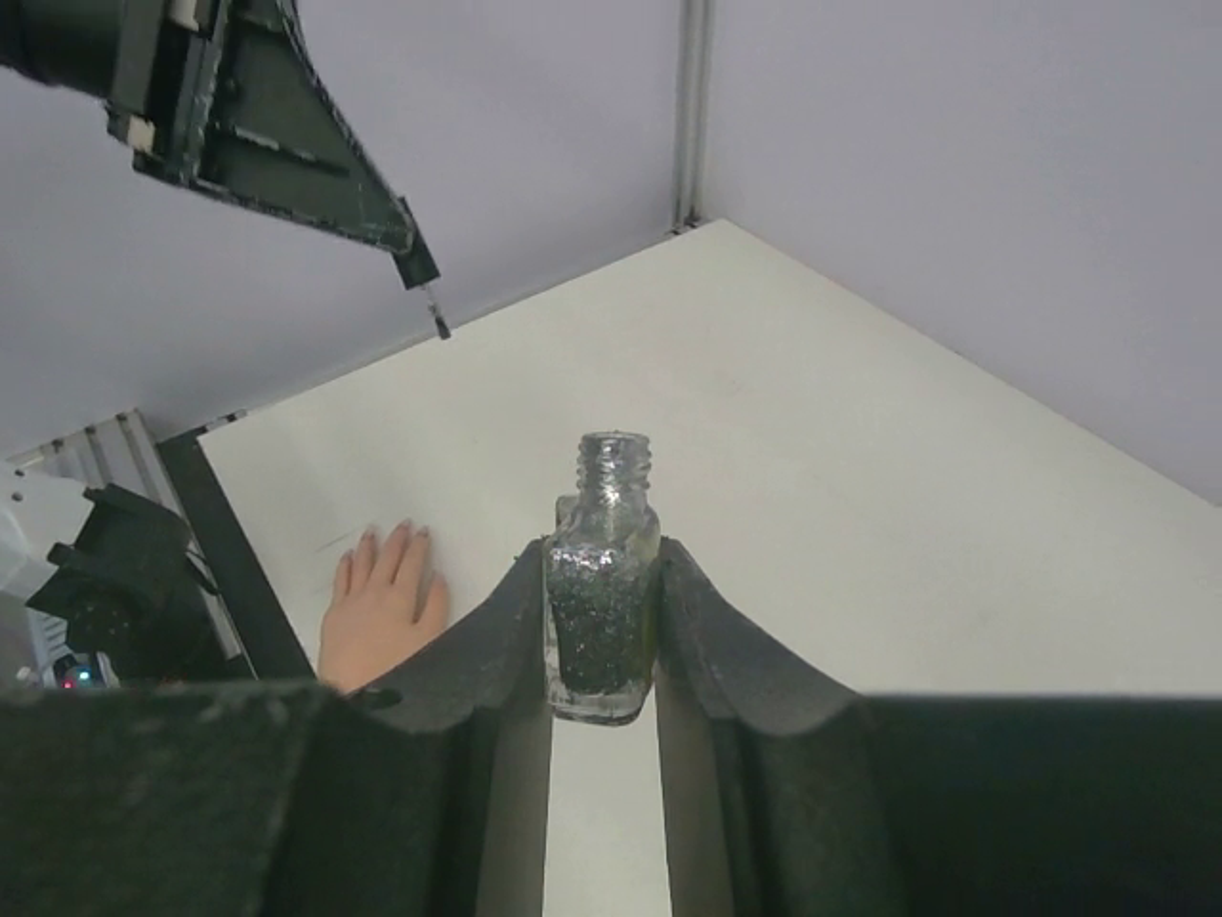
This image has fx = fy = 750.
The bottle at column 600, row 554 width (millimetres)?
around 19 millimeters
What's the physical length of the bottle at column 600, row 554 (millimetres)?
around 47 millimeters
